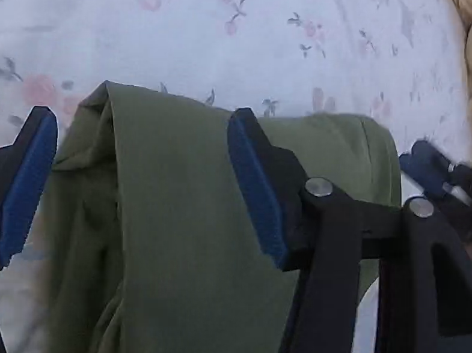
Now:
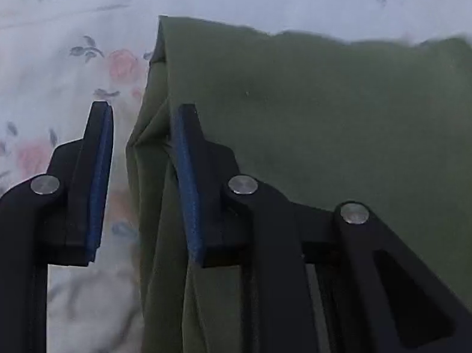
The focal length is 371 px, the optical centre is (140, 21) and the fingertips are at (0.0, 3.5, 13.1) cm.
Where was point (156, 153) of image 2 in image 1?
[70, 185]
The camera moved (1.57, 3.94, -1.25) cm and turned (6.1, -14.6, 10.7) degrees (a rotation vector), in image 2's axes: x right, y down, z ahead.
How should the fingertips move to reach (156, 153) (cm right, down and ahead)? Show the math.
Same point in image 1: (70, 185)
Lens distortion: too large to triangulate
Depth: about 16.6 cm
Right of the camera: about 0.8 cm
Down from the camera: about 6.2 cm
From the fingertips = (right, down, depth) - fingertips = (0.8, 6.2, 16.6) - (0.0, 3.5, 13.1) = (0.8, 2.7, 3.5) cm
Between the fingers? no
